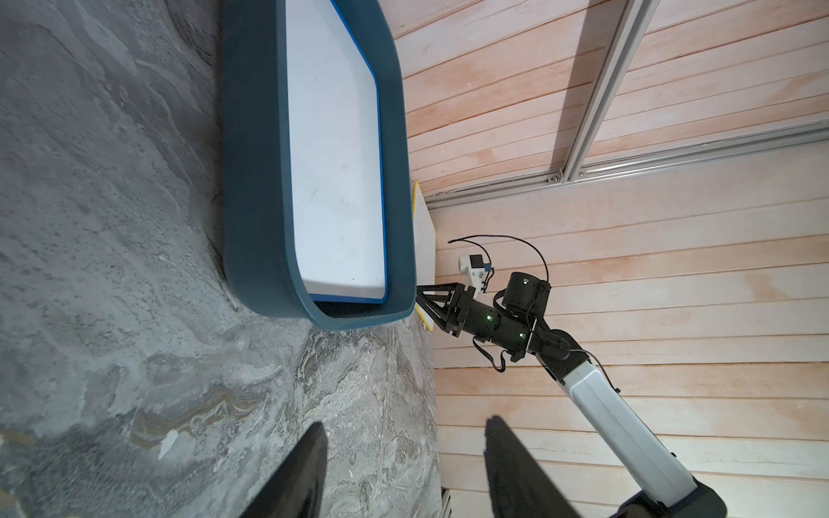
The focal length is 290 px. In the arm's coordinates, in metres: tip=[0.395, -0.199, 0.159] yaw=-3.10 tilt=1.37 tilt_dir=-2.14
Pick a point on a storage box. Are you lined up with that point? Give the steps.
Storage box: at (251, 179)
Going straight down, the gripper lands at: (121, 428)
Error right in the picture ≈ -0.007 m, after correcting for the viewing angle (in raw pixels, the point is right of the landing spot)
Error up in the picture ≈ 0.123 m
Picture right, in the arm's axes = (cos(yaw), sin(yaw)) = (cos(-3.10), sin(-3.10)) = (-0.999, -0.042)
Picture up, in the arm's axes = (-sin(yaw), cos(yaw)) = (0.042, -0.999)
Move = error right * picture right + error up * picture up = -0.007 * (-0.999, -0.042) + 0.123 * (0.042, -0.999) = (0.012, -0.123) m
Goal = tip + move = (0.395, -0.199) + (0.012, -0.123) = (0.407, -0.322) m
Distance to move = sqrt(0.012^2 + (-0.123)^2) = 0.124 m
Lined up (within 0.02 m)? 0.124 >= 0.02, so no
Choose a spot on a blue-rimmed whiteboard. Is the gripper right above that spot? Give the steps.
Blue-rimmed whiteboard: at (336, 156)
Going straight down, the gripper lands at: (121, 428)
Error right in the picture ≈ 0.087 m
Error up in the picture ≈ 0.238 m
Picture right, in the arm's axes = (cos(yaw), sin(yaw)) = (cos(-3.10), sin(-3.10)) = (-0.999, -0.042)
Picture up, in the arm's axes = (-sin(yaw), cos(yaw)) = (0.042, -0.999)
Move = error right * picture right + error up * picture up = 0.087 * (-0.999, -0.042) + 0.238 * (0.042, -0.999) = (-0.077, -0.241) m
Goal = tip + move = (0.395, -0.199) + (-0.077, -0.241) = (0.318, -0.440) m
Distance to move = sqrt((-0.077)^2 + (-0.241)^2) = 0.253 m
Lined up (within 0.02 m)? 0.253 >= 0.02, so no
